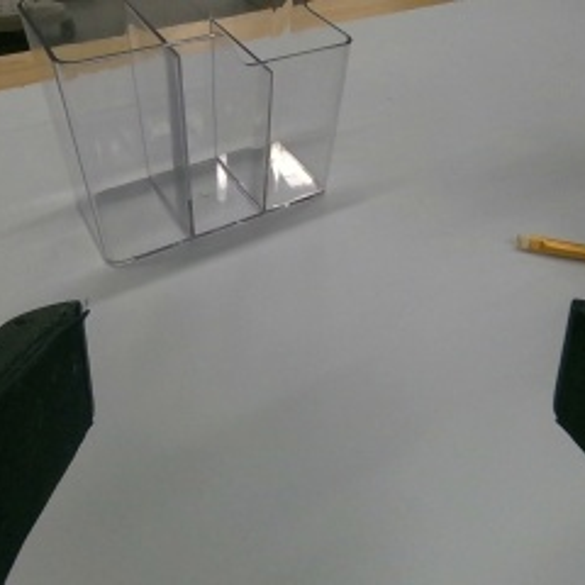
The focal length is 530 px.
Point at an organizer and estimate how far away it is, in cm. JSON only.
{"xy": [193, 88], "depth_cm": 20.9}
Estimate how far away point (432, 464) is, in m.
0.198
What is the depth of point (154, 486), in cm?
18.7
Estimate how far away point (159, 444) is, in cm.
19.8
